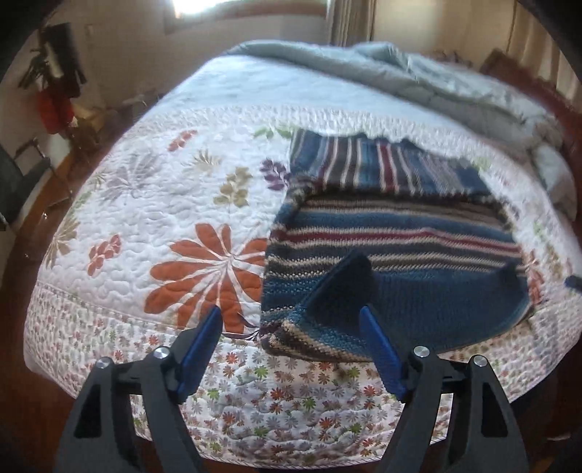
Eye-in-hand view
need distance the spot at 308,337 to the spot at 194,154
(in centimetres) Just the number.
40.0
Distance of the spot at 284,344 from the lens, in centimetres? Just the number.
20.1
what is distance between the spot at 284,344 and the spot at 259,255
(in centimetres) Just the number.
11.4
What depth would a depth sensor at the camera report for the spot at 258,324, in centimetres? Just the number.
23.4
